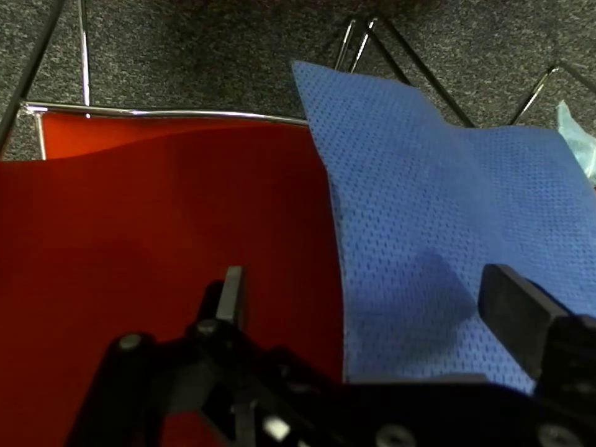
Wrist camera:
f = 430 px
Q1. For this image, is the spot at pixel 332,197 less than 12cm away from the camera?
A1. no

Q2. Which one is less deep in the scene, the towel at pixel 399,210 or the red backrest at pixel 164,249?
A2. towel

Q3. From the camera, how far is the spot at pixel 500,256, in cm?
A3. 19.3

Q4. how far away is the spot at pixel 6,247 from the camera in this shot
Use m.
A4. 0.245

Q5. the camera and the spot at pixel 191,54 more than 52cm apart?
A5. yes

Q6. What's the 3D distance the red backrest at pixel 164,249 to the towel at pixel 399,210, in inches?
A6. 5.4

